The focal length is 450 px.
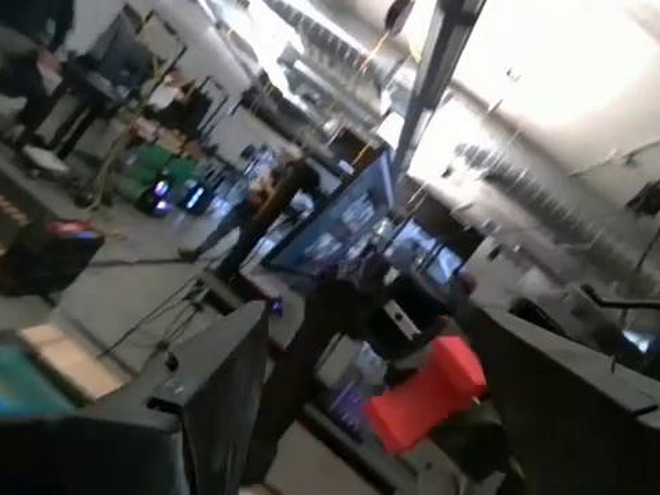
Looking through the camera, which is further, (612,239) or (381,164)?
(612,239)

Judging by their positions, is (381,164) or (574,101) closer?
(381,164)

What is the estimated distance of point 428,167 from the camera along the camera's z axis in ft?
13.284

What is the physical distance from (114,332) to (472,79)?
3216mm

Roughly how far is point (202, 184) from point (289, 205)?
156.59 inches

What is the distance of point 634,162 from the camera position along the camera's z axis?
3.027m

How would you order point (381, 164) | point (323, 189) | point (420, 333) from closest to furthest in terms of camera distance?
1. point (420, 333)
2. point (381, 164)
3. point (323, 189)

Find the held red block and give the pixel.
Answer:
(428, 399)

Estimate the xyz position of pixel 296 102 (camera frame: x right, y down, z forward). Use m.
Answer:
(-0.360, -1.564, 4.829)

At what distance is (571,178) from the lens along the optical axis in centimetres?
366.3

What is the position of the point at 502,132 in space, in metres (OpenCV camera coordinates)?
(1.471, -0.977, 3.754)

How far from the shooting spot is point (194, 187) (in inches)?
196.67

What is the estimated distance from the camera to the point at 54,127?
4282 millimetres

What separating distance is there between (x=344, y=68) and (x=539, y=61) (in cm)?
201.0

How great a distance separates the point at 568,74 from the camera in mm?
2766

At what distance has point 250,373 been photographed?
3.23 inches

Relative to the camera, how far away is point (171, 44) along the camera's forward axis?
4814 millimetres

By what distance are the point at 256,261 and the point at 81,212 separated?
342.3 cm
